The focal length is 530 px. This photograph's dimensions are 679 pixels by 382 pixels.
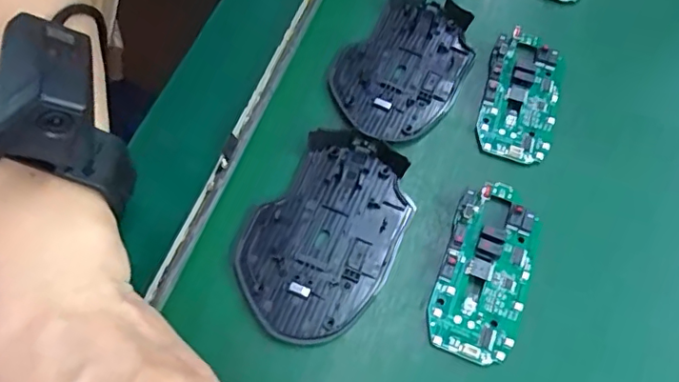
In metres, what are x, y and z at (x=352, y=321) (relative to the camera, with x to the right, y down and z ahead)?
(0.007, 0.065, 0.265)

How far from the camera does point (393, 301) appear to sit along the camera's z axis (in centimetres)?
27.2

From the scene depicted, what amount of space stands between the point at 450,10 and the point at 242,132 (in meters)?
0.161

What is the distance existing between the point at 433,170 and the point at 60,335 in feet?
0.664

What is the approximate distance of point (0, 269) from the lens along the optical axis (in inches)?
7.91

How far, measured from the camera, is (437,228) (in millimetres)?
291

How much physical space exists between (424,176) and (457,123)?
43 mm

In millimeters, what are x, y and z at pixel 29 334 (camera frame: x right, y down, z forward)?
(-111, 51, 192)

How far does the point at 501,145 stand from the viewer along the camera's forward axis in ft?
1.028

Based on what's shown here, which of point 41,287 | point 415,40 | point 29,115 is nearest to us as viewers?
point 29,115

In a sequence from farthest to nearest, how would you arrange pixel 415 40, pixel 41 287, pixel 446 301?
pixel 415 40 > pixel 446 301 > pixel 41 287

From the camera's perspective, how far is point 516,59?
33.5 centimetres

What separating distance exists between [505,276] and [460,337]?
0.041 m

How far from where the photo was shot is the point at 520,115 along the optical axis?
323 mm

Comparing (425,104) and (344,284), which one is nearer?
(344,284)

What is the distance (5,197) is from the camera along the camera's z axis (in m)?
0.211

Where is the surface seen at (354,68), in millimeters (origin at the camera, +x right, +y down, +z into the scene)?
(10, -77, 331)

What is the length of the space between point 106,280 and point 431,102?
20.7 cm

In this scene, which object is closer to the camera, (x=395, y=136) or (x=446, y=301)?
(x=446, y=301)

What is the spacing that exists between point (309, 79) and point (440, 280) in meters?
0.148

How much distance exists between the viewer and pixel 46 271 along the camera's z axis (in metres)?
0.206

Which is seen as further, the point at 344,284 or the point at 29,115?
the point at 344,284

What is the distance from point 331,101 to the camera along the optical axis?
1.049ft
